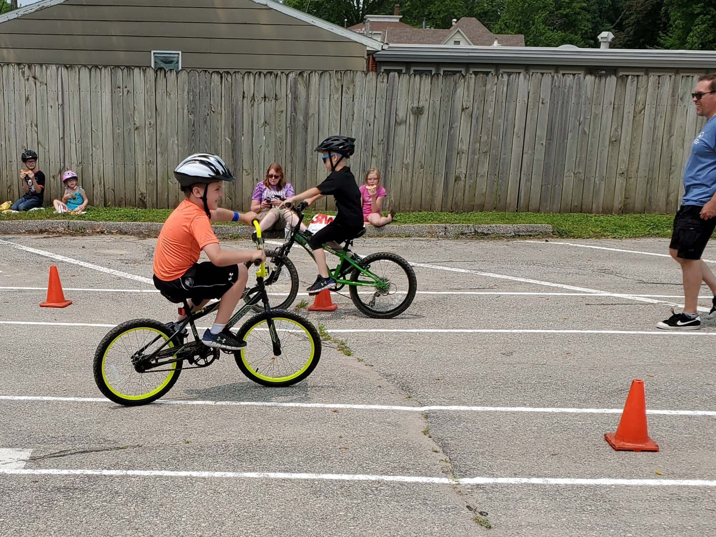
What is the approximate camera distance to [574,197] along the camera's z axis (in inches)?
572

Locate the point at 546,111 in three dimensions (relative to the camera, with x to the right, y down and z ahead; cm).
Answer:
(348, -289, 1417)

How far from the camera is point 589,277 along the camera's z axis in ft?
32.2

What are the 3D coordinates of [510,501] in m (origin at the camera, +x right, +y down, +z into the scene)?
(0.80, 1.22, 4.01)

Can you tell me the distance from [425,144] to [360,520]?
11118mm

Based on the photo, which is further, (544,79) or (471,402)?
(544,79)

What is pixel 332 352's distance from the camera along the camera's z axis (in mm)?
6782

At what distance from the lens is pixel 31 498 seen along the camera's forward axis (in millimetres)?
3966

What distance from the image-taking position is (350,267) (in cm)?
803

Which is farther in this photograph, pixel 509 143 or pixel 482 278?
pixel 509 143

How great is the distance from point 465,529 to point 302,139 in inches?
443

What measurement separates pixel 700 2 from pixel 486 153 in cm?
4569

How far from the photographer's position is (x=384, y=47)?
20498 millimetres

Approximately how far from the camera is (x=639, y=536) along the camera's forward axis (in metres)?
3.68

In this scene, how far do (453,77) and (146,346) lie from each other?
10.1 m

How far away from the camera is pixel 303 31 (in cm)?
1853

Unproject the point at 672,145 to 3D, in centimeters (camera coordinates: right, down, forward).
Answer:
(583, -228, 1427)

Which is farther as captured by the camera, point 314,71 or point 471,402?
point 314,71

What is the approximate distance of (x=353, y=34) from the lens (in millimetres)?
18766

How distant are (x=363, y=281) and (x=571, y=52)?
61.9 feet

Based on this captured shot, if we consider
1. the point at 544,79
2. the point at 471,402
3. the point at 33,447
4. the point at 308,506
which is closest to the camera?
the point at 308,506

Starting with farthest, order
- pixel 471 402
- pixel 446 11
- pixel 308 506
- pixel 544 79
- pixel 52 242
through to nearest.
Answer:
pixel 446 11, pixel 544 79, pixel 52 242, pixel 471 402, pixel 308 506

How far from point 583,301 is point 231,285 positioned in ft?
15.3
